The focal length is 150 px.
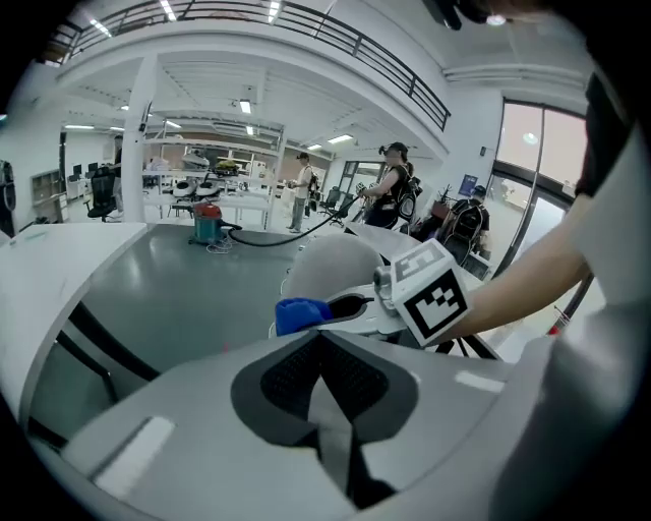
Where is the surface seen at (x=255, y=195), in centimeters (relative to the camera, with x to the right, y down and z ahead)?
(-115.7, -110.1, 246.6)

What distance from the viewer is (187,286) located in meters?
0.968

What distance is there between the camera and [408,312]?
0.122 metres

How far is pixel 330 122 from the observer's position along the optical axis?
3.159 m

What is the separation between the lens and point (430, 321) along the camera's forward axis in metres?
0.118

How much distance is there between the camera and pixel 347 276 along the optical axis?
1.177 ft

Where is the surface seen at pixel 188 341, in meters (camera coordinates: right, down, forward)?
(-0.760, 0.476, 0.646)

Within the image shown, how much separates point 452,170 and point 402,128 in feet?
4.778

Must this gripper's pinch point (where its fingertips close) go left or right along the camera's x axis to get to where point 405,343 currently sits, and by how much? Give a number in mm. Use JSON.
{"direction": "right", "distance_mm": 78}

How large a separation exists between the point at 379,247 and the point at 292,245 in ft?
5.455

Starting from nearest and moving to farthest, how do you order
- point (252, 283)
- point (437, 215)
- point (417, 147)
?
point (252, 283) → point (437, 215) → point (417, 147)

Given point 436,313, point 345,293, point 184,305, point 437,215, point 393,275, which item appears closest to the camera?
point 436,313

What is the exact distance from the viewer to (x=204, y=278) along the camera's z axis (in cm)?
110.7

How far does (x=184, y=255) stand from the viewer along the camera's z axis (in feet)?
4.069

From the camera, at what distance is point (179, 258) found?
3.865ft

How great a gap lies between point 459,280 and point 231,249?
187.1cm

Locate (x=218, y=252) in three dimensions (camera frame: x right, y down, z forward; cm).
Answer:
(-110.8, -5.9, 146.1)

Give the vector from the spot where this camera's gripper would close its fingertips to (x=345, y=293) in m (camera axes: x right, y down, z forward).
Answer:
(0.028, 0.000, 0.118)

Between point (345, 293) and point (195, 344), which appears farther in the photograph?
point (195, 344)

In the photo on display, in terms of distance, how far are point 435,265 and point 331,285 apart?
0.786 feet

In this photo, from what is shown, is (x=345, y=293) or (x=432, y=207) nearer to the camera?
(x=345, y=293)

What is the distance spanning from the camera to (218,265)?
51.19 inches

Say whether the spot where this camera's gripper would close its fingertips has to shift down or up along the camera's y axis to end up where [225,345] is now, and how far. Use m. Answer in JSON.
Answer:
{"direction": "down", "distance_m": 0.440}

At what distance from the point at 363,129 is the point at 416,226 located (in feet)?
8.986

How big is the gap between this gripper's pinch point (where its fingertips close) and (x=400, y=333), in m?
0.078

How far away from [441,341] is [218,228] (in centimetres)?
190.7

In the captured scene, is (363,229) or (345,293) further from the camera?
(363,229)
